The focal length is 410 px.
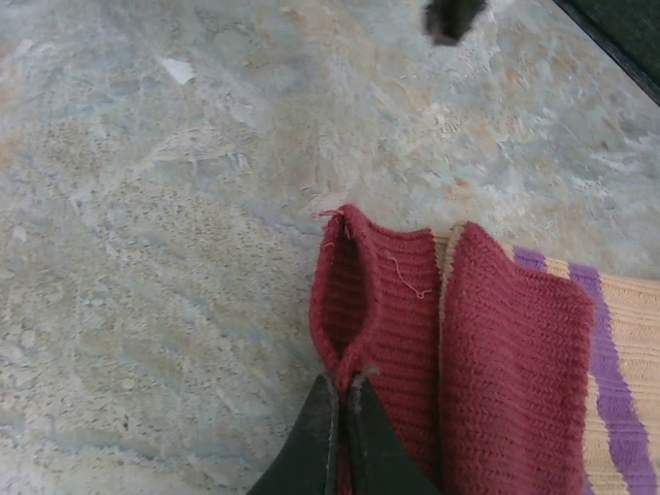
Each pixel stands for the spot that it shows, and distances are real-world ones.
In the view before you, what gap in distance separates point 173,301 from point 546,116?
0.178 m

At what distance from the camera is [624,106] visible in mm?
211

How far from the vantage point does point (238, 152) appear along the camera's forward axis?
126 millimetres

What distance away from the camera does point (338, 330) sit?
95mm

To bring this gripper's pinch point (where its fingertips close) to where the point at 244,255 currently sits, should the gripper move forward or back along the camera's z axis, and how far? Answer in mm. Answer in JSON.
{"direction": "forward", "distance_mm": 18}

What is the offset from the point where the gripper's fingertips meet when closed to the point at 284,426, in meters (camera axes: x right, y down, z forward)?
(-0.014, 0.009, 0.003)

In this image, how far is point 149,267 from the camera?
103 millimetres

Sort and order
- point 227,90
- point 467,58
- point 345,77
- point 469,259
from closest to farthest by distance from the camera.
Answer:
point 469,259
point 227,90
point 345,77
point 467,58

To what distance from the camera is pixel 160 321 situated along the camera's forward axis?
0.099 meters

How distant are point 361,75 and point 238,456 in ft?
0.448

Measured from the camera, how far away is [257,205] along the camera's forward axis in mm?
120

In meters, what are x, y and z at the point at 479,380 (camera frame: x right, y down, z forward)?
(0.032, 0.029, 0.089)

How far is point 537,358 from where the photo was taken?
9.8 centimetres

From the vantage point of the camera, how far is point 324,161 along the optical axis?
13.5cm

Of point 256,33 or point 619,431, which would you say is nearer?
point 619,431

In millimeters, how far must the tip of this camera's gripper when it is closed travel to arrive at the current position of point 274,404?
17

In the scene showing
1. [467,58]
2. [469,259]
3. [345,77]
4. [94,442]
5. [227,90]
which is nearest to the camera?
[94,442]

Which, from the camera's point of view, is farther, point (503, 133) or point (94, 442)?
point (503, 133)

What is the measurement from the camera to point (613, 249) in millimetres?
162

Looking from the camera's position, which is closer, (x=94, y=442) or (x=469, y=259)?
(x=94, y=442)

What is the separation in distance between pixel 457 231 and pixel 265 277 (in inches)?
2.17

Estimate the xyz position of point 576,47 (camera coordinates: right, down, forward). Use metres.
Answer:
(0.135, -0.112, 0.222)

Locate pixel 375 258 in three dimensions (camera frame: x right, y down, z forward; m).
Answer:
(0.011, 0.003, 0.103)

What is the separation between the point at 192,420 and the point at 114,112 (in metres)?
0.090

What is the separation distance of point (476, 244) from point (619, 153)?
5.38 inches

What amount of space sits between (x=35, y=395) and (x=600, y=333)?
0.511 ft

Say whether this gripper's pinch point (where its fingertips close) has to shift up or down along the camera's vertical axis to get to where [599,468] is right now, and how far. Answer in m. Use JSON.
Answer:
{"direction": "down", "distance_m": 0.025}
